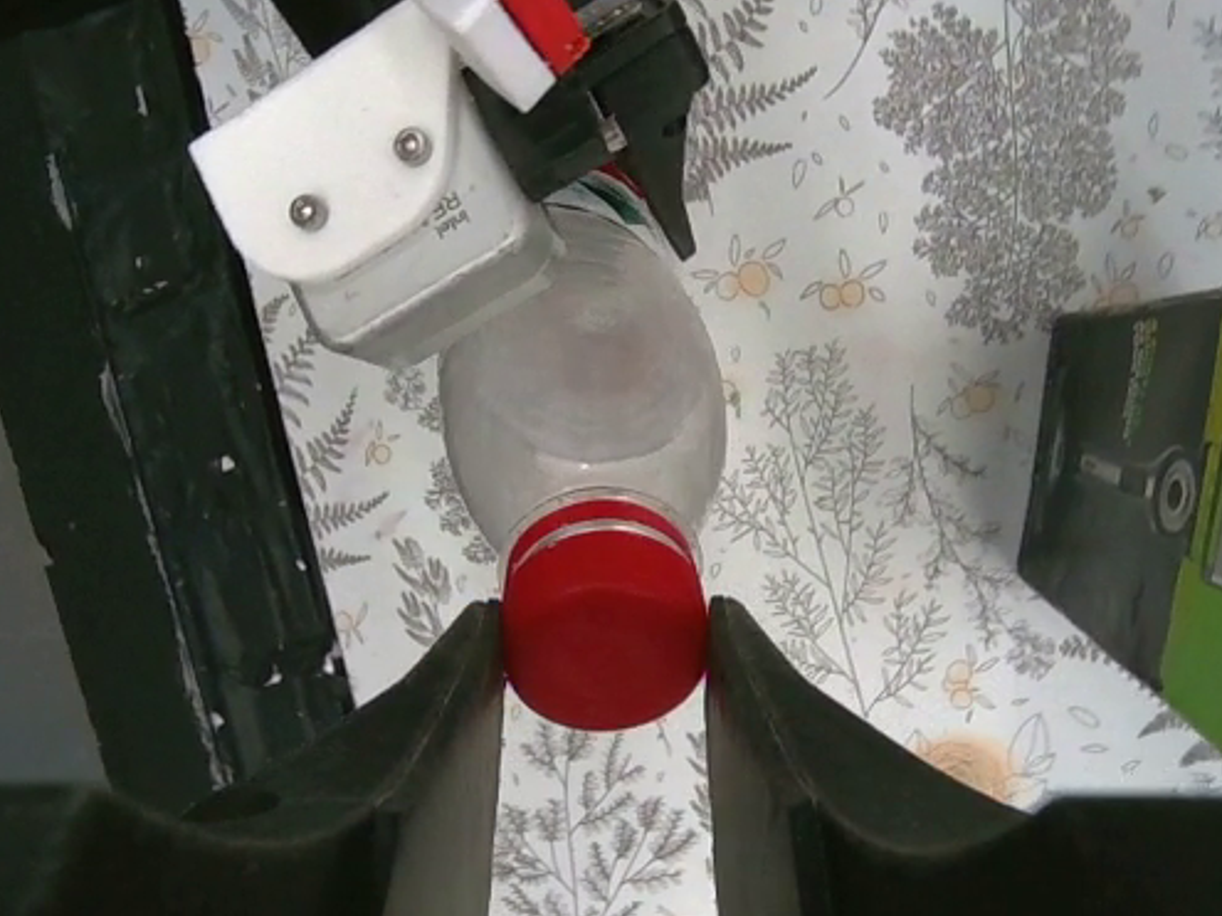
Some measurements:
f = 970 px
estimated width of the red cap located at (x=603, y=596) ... 2.9 cm.
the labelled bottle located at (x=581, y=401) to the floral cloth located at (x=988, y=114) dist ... 24.9 cm.
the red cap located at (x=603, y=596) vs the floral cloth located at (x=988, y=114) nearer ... The red cap.
